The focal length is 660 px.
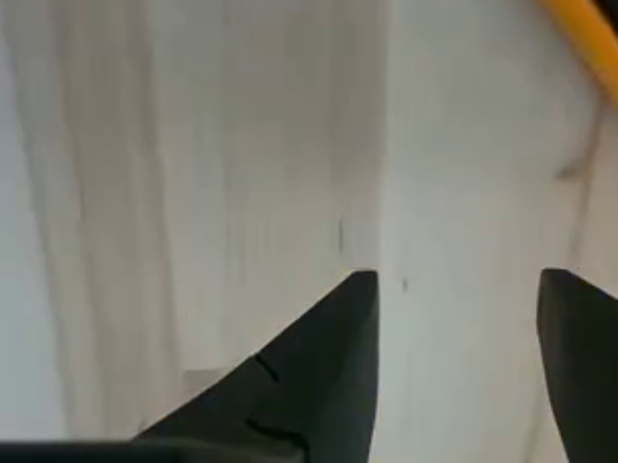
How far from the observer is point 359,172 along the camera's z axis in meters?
0.14

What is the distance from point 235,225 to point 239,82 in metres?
0.03

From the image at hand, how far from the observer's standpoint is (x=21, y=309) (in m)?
0.16

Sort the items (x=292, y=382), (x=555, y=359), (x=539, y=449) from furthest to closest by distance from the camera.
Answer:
1. (x=539, y=449)
2. (x=555, y=359)
3. (x=292, y=382)

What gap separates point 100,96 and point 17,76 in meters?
0.02

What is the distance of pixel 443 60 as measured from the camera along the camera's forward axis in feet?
0.42

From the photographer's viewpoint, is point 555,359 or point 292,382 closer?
point 292,382

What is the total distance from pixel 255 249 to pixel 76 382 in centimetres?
5.5

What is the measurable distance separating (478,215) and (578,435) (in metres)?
0.06

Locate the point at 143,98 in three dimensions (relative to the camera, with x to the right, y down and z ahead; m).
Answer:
(-0.032, -0.026, 0.136)

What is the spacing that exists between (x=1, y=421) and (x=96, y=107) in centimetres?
8.4

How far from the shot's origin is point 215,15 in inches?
5.04

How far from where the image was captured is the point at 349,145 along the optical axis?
0.449ft

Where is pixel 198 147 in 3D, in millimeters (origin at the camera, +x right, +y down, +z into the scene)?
(-22, -17, 139)

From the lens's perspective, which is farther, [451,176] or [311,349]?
[451,176]

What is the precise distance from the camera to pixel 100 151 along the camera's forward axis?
0.466 feet

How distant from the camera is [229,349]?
6.25 inches

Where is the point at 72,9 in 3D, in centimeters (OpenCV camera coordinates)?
(-4.4, -4.2, 13.0)

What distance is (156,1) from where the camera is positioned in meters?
0.13

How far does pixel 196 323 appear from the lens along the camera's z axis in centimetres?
15.7

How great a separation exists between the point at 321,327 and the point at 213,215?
2.69 inches

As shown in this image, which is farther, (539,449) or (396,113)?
(539,449)

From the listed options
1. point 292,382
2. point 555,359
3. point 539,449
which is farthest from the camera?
point 539,449
